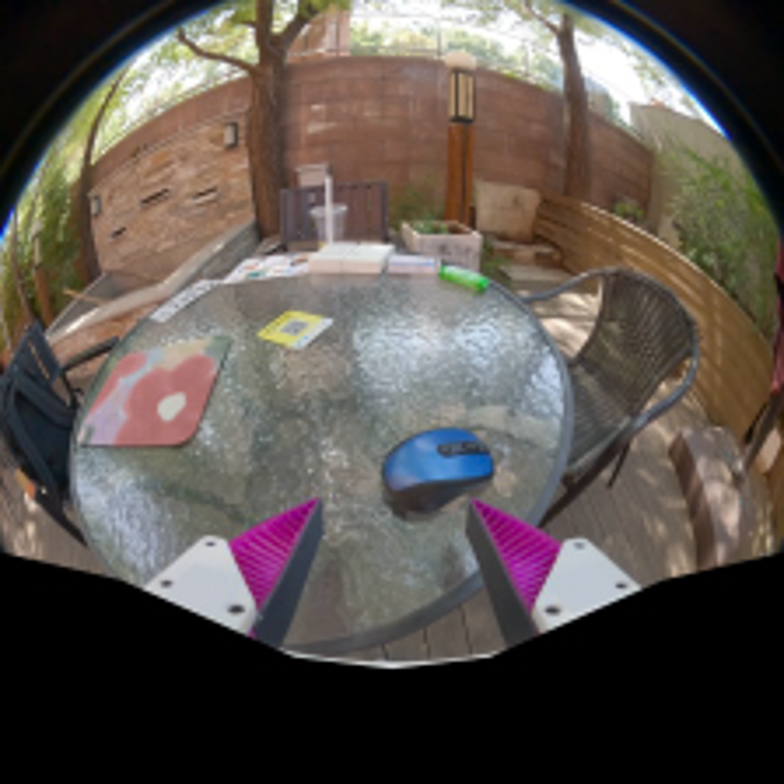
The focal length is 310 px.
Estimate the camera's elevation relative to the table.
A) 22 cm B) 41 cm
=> A
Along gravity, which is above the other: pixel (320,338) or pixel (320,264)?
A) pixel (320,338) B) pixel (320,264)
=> B
